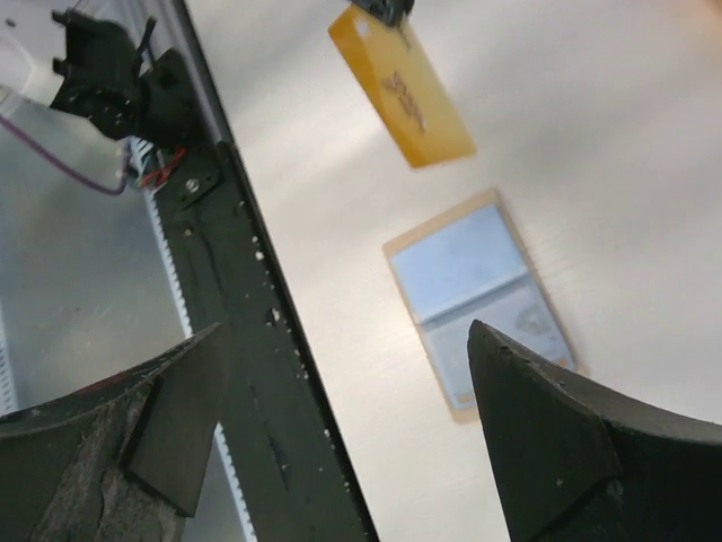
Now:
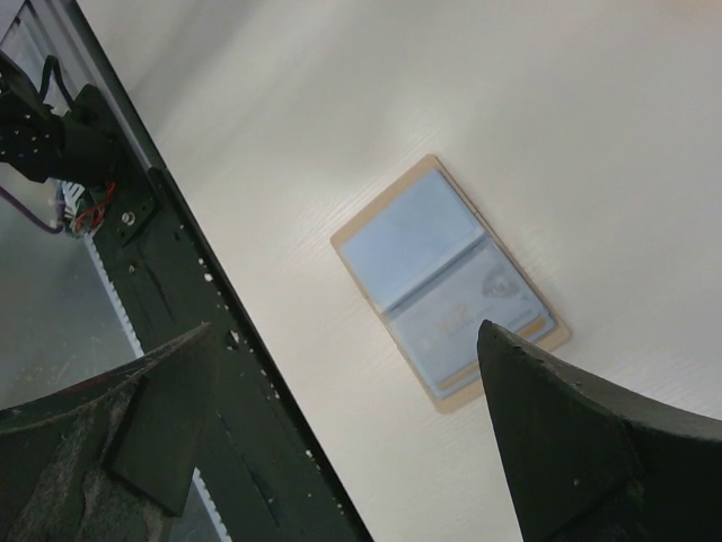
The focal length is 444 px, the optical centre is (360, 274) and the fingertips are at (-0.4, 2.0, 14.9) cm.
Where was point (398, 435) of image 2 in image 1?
[412, 433]
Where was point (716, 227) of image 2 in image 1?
out of view
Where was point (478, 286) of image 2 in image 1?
[513, 318]
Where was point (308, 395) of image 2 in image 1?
[335, 382]
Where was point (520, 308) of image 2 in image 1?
[547, 346]
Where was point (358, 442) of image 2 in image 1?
[373, 431]
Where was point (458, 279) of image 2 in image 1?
[495, 308]
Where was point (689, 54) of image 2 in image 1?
out of view
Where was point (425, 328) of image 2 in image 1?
[457, 345]
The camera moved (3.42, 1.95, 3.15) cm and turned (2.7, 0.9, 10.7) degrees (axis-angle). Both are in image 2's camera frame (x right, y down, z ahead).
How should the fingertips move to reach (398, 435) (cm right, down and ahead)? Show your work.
Match in image 1: (412, 433)
Lens distortion: small
With the camera's turn undone = (412, 433) rotated by (-2.7, -0.9, -10.7) degrees = (437, 444)
Disparity in x = 437 - 398 = 39 px
Pixels from centre = 437 - 360 = 77 px
Depth = (focal length * move right - pixels from centre * move ahead) / disparity = (444 * 3.42 - 77 * 3.15) / 39 = (1518.48 - 242.55) / 39 = 1275.93 / 39 = 32.7 cm
Right of the camera = (x - centre x) * depth / focal length = (398 - 360) * 32.7 / 444 = 2.8 cm
Down from the camera = (y - centre y) * depth / focal length = (435 - 274) * 32.7 / 444 = 11.9 cm
Offset = (right, down, depth) - fingertips = (2.8, 11.9, 32.7) - (-0.4, 2.0, 14.9) = (3.2, 9.9, 17.8) cm
Would closing now pinch that exact spot? no
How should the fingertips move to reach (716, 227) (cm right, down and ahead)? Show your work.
Match in image 1: out of view, so can't triangulate
Depth: about 24.6 cm
Right of the camera: about 20.1 cm
Down from the camera: about -2.7 cm
Offset = (right, down, depth) - fingertips = (20.1, -2.7, 24.6) - (-0.4, 2.0, 14.9) = (20.5, -4.7, 9.7) cm
Would closing now pinch that exact spot? no
